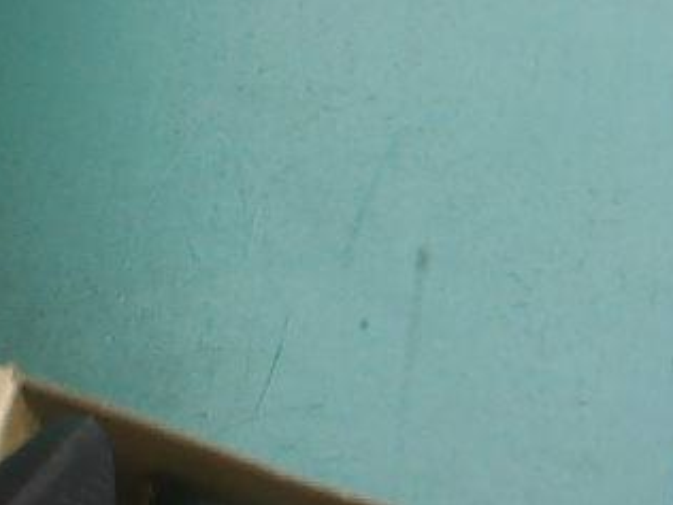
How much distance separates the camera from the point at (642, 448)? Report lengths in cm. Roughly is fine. 42 cm
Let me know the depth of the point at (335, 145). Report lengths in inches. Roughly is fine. 18 in
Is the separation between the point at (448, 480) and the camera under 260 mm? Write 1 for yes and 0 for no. 0
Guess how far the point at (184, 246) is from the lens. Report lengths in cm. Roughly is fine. 44 cm
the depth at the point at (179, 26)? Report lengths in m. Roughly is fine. 0.47 m
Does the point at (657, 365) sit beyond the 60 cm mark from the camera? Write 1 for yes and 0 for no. 0
